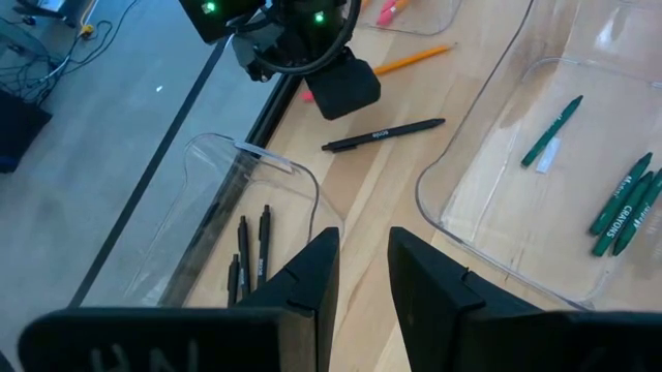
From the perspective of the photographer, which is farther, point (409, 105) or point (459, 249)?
point (409, 105)

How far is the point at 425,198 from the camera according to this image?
0.36 m

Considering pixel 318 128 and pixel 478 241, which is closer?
pixel 478 241

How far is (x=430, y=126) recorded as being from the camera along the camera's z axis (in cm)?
37.9

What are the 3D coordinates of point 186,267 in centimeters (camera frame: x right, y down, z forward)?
(-18.4, 9.6, 41.7)

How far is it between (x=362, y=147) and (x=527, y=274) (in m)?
0.22

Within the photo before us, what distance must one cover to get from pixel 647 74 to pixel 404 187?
0.26 m

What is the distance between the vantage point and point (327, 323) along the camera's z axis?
0.08 m

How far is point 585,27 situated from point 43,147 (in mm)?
2734

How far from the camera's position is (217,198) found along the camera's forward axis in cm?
43.2

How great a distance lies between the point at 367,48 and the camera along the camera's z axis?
1.464 ft

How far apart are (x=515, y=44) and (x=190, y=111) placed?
1.69 m

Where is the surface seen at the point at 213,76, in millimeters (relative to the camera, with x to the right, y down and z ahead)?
(-641, -603, 1775)

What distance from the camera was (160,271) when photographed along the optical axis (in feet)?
1.39

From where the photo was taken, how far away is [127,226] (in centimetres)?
162.9

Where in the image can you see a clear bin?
(454, 223)

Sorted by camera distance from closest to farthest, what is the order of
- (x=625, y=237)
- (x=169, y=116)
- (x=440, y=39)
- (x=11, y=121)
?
(x=625, y=237), (x=440, y=39), (x=169, y=116), (x=11, y=121)

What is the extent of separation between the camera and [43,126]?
2.18m
